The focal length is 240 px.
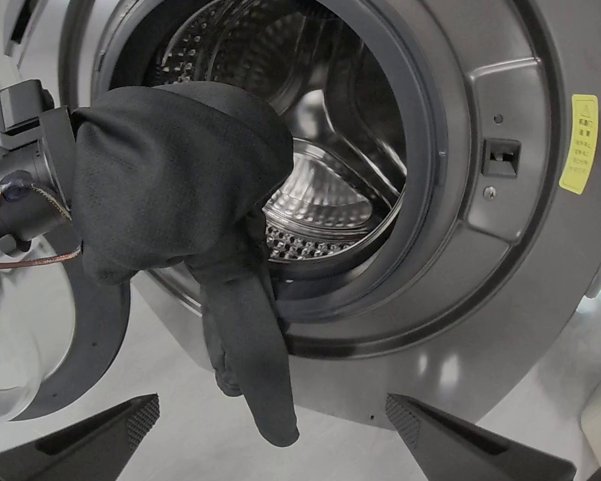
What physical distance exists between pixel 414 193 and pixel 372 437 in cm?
44.4

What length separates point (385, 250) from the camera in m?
0.177

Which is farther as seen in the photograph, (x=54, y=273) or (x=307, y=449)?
(x=307, y=449)

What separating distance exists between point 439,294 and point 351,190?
31.9 centimetres

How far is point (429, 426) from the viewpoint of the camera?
2.49 inches

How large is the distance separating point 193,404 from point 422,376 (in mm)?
502

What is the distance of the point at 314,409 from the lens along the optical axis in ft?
1.329

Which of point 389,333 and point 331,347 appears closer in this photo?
point 389,333

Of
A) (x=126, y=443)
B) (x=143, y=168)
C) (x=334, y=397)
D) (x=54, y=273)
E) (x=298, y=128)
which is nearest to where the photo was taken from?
(x=126, y=443)

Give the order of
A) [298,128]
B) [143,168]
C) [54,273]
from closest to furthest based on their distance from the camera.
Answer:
[143,168], [54,273], [298,128]

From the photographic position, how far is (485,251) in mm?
149

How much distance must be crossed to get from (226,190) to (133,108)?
5.6 cm

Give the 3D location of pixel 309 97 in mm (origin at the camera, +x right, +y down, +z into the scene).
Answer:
(19, -237, 382)

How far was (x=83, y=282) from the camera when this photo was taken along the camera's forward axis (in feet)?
0.774

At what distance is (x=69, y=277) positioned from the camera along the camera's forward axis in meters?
0.223

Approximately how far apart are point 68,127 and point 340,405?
0.460m

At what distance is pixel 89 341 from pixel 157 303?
13.8cm

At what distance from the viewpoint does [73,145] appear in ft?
0.258

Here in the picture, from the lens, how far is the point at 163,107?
0.090 m

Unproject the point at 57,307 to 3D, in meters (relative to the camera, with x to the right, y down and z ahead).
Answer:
(-0.316, 0.079, 0.217)

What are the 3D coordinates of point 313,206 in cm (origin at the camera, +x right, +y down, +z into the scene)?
(2.8, -7.1, 51.2)

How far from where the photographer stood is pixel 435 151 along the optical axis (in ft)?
0.424

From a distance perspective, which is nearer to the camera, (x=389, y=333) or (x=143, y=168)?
(x=143, y=168)
